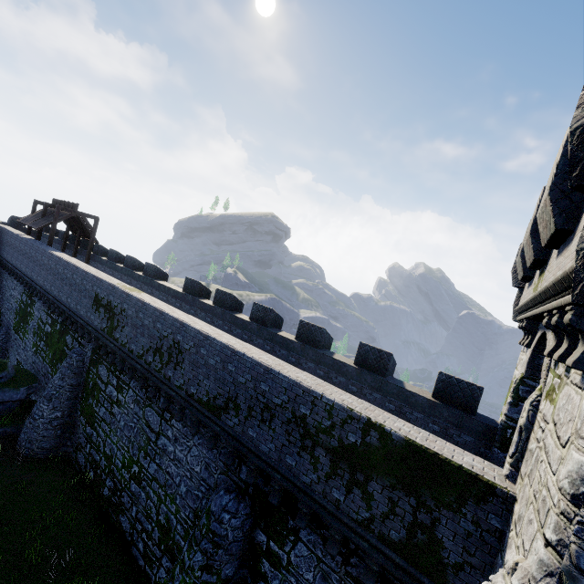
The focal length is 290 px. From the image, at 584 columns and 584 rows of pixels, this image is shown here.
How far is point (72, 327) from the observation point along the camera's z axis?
18.2 metres

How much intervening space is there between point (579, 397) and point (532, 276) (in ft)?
21.4

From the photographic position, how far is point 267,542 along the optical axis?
29.0ft

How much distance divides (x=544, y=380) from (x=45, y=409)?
71.1ft

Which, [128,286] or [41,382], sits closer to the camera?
[128,286]

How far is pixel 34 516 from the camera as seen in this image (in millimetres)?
12695

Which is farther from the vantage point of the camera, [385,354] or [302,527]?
[385,354]

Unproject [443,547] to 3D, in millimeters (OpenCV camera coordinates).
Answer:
(3108, 5235, 5973)

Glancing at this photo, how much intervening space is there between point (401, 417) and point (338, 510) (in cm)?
426

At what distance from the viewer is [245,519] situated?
9.11 metres

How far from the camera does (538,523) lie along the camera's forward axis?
13.0 ft

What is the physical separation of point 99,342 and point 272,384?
11.6 meters

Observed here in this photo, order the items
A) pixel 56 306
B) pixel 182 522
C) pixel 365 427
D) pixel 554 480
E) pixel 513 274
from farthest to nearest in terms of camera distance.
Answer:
pixel 56 306
pixel 513 274
pixel 182 522
pixel 365 427
pixel 554 480

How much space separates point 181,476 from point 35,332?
60.9 ft

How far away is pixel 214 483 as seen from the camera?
10.3 meters

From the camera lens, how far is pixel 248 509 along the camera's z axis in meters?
9.29

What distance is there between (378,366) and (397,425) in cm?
430

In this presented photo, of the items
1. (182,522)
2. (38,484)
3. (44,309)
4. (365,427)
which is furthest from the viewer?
(44,309)

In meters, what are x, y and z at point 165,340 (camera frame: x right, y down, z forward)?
(-5.15, 1.99, 11.91)

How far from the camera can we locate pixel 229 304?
16.2m

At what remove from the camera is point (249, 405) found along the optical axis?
30.0 feet

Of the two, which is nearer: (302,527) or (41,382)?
(302,527)

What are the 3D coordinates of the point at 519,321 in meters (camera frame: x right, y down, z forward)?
(8.31, 1.08, 10.66)
